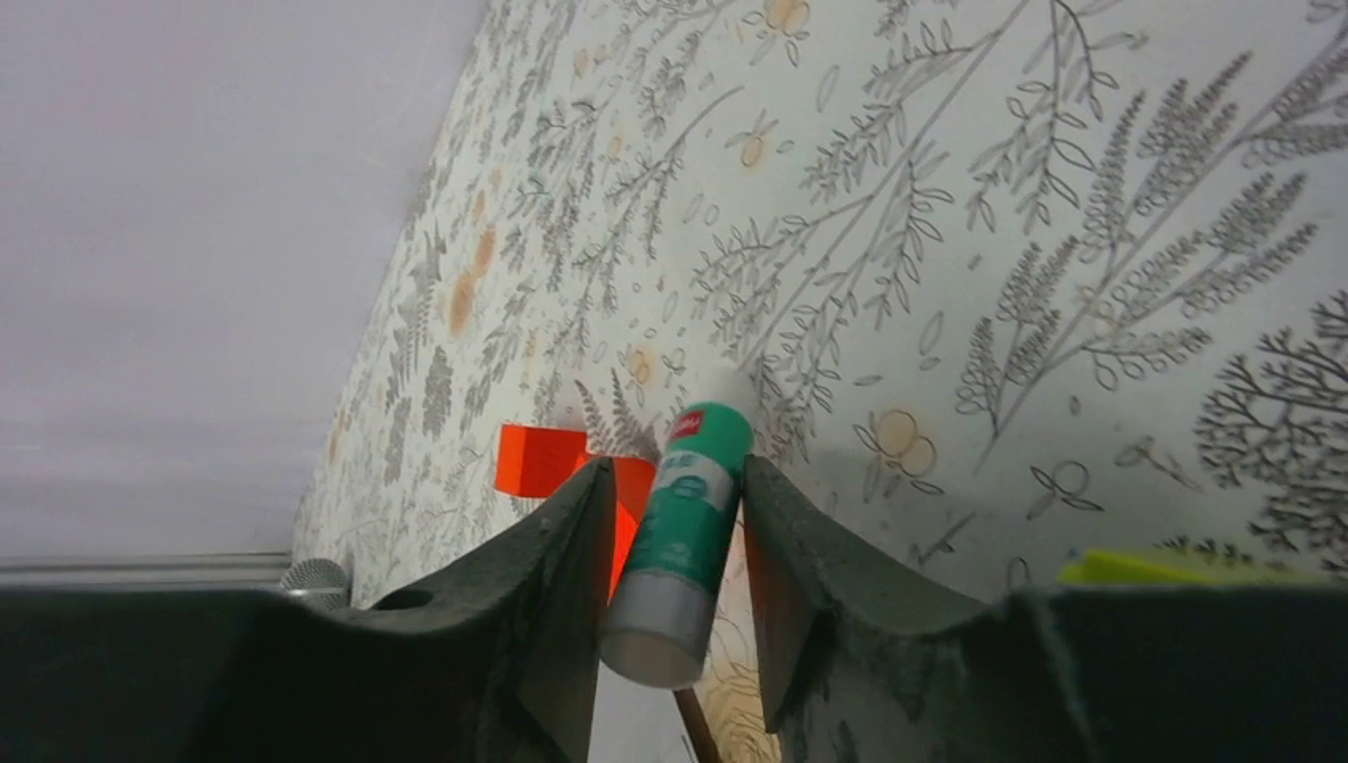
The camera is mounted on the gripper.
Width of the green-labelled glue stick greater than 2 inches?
No.

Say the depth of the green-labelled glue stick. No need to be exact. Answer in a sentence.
It's 4 inches away.

